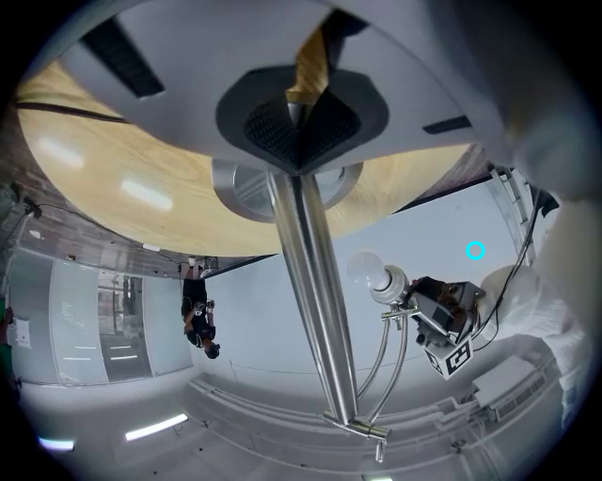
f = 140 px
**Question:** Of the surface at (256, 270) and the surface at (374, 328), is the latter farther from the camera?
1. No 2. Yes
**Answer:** 1

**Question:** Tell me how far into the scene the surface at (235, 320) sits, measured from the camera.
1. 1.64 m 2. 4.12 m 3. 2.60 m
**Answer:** 3

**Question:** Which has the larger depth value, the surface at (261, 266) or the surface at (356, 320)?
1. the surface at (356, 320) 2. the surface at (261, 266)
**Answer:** 2

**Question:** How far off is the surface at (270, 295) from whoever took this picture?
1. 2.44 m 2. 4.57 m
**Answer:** 1

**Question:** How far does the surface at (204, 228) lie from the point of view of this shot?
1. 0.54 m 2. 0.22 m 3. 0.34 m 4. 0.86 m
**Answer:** 2

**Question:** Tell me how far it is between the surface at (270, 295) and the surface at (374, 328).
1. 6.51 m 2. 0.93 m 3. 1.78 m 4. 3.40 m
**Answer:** 3

